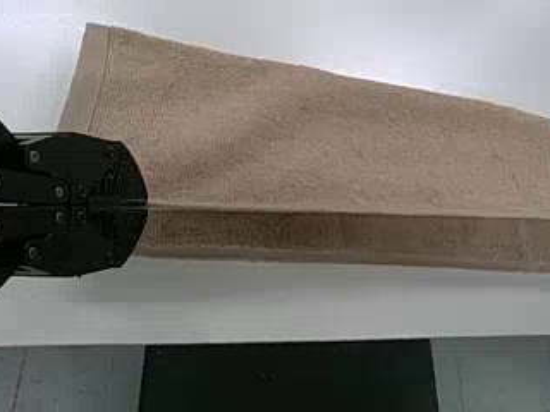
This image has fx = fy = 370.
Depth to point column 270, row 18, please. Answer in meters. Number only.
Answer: 0.341
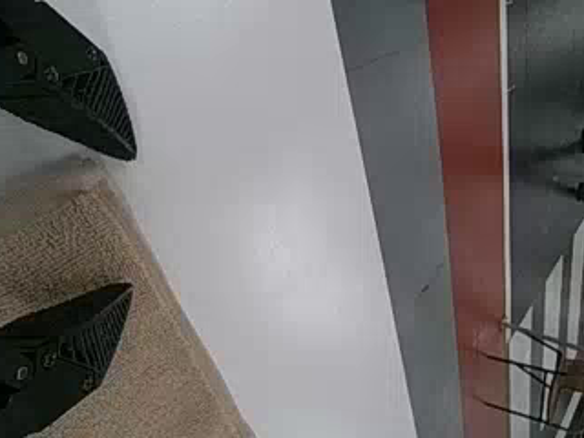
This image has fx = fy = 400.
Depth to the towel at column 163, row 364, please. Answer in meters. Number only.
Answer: 0.218
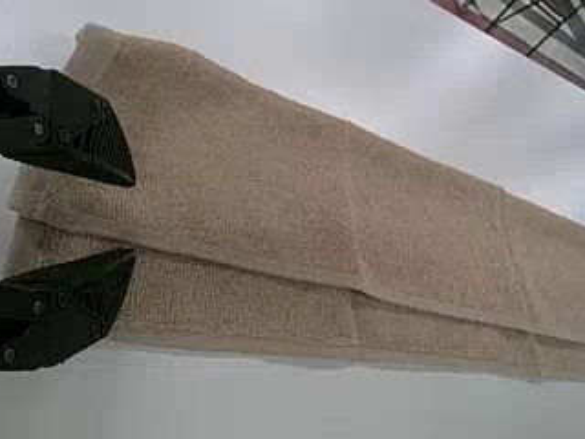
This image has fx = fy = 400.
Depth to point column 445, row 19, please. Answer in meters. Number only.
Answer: 0.587
